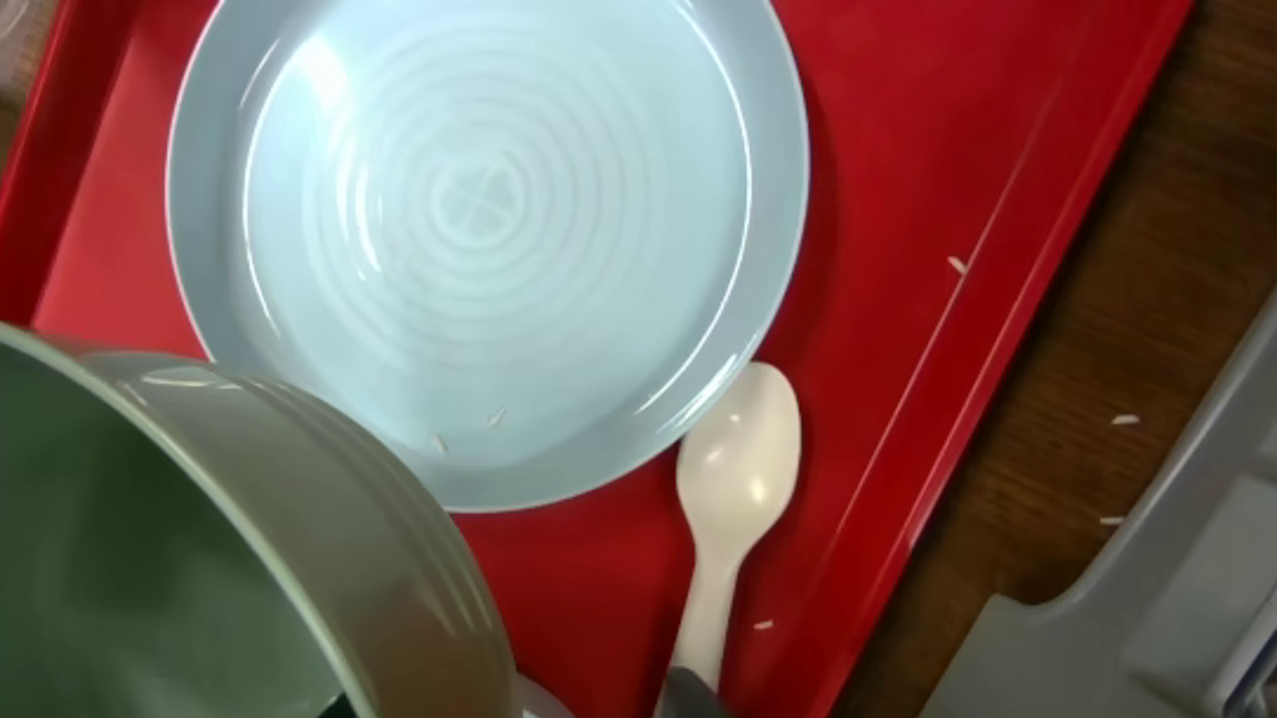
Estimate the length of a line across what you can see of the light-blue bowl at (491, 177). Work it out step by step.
Physical size ≈ 18.1 cm
Opposite edges: (175, 255), (795, 255)
Apparent size = 795 - 175 = 620 px
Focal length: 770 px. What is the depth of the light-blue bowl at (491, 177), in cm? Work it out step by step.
Depth = focal length · physical size / apparent size = 770 · 18.1 / 620 = 22.5 cm
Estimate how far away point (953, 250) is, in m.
0.21
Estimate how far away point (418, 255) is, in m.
0.24
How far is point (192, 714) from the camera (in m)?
0.15
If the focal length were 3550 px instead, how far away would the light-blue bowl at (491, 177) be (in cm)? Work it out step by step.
Depth = focal length · physical size / apparent size = 3550 · 18.1 / 620 = 103.6 cm
